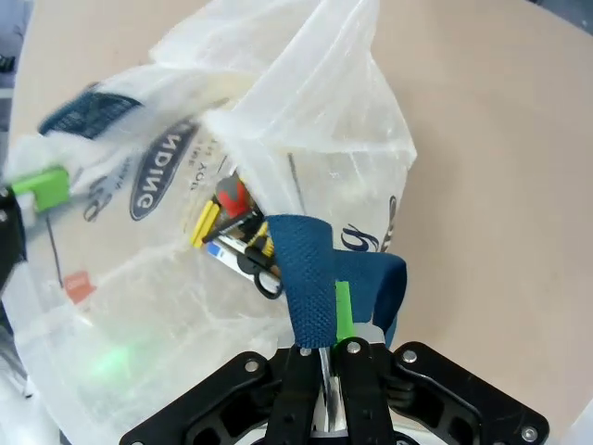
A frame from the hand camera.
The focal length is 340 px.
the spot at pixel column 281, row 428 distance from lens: 74 millimeters
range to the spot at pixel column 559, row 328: 345 millimeters
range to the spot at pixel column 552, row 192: 314 millimeters
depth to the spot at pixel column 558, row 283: 334 millimeters
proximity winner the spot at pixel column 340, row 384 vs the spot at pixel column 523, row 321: The spot at pixel column 340, row 384
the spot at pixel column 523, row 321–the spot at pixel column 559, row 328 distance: 68 millimeters
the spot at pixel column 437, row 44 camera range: 309 millimeters
